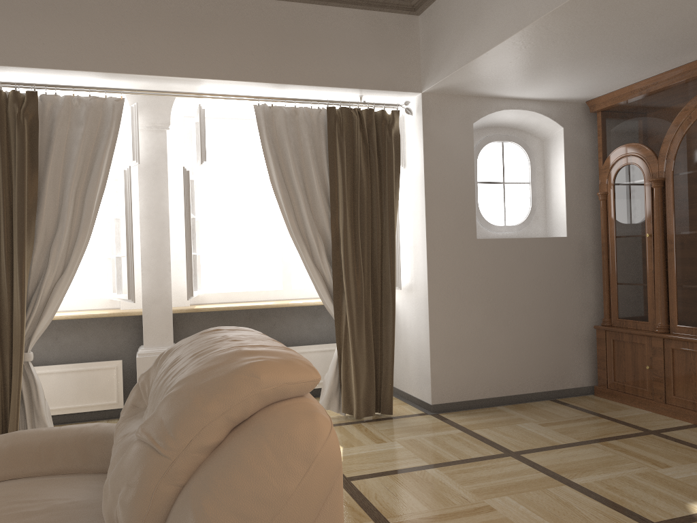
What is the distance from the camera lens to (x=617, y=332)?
4487 mm

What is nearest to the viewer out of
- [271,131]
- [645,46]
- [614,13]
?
[614,13]

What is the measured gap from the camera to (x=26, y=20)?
11.6ft

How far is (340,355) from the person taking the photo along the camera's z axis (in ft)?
14.0

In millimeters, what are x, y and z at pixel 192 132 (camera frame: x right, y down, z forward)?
(-1225, -1016, 4753)

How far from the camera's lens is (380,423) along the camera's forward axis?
4.12 metres

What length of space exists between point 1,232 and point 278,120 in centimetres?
187

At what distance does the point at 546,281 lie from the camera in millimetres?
4658

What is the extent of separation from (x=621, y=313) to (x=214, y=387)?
3.94 m

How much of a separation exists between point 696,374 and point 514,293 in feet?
4.24

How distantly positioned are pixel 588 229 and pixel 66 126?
3850 mm

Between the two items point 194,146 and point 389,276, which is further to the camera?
point 194,146

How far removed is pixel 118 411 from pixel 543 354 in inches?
128

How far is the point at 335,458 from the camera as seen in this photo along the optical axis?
51.6 inches

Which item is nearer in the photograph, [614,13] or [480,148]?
[614,13]

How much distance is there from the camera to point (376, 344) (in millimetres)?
4372

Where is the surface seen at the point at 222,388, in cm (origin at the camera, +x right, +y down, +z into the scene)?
(-28, 28, 135)

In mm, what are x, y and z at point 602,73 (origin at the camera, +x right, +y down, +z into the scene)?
(1678, -1245, 3994)

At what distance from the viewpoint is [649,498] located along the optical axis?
2.72 m

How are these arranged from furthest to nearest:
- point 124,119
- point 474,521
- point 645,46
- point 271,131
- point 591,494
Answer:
point 124,119 > point 271,131 > point 645,46 > point 591,494 > point 474,521

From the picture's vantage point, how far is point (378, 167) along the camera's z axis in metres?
4.38

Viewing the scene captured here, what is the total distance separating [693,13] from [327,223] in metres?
2.45

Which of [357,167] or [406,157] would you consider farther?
[406,157]
